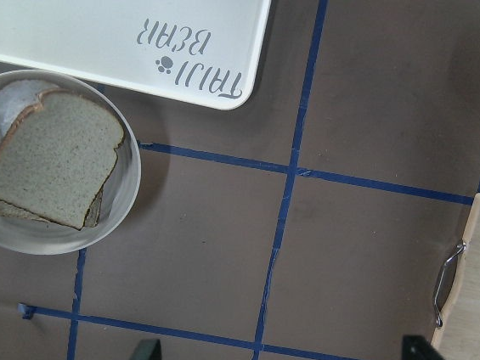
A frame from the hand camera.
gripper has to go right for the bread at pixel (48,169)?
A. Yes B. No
B
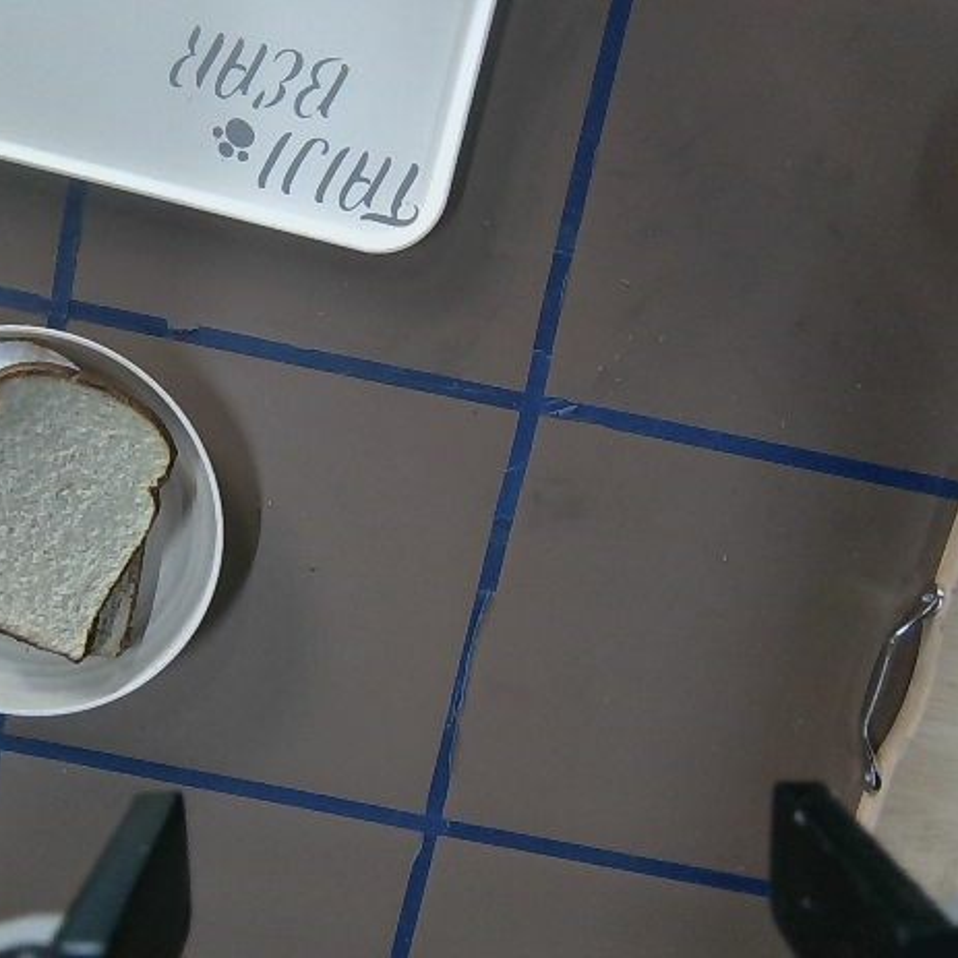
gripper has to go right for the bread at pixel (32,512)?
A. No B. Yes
A
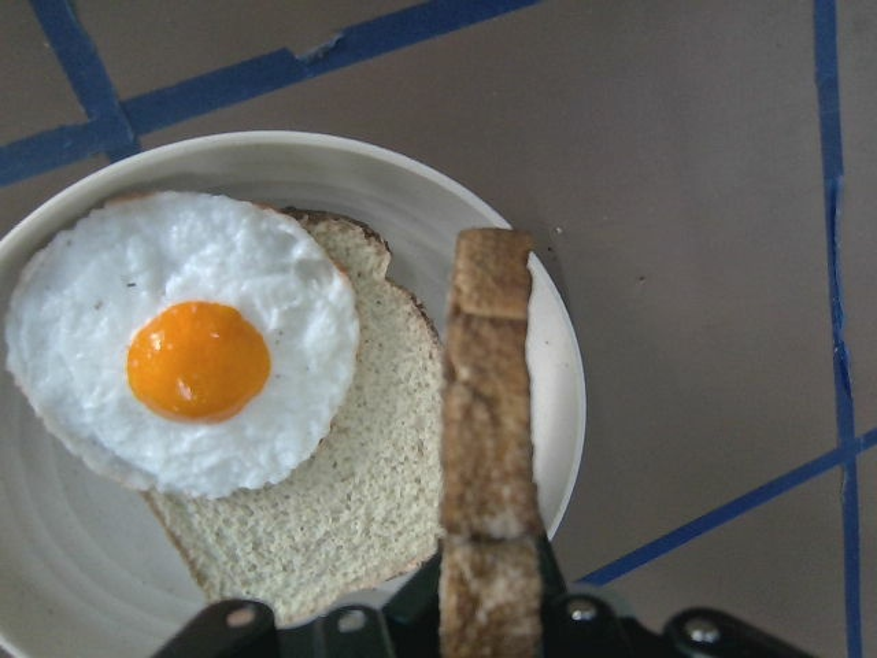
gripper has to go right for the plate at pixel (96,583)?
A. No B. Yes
A
